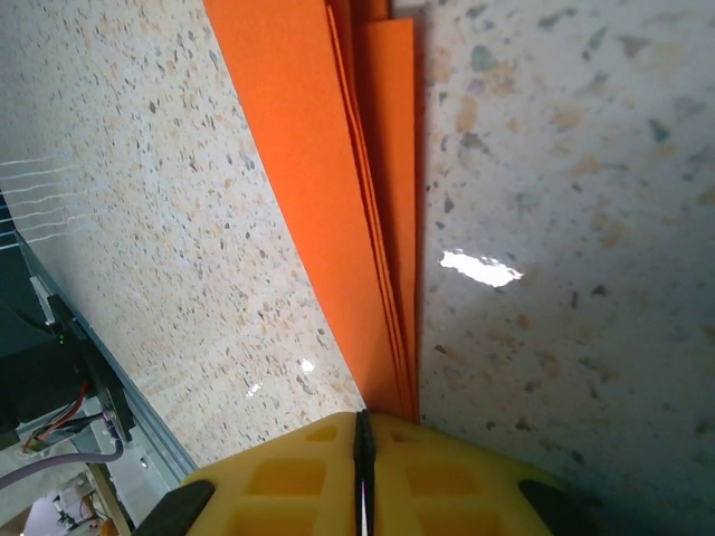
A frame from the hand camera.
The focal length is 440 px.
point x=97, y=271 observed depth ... 264 millimetres
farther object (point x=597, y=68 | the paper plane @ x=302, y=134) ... the paper plane @ x=302, y=134
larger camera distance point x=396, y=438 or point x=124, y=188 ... point x=124, y=188
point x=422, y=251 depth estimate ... 67 millimetres
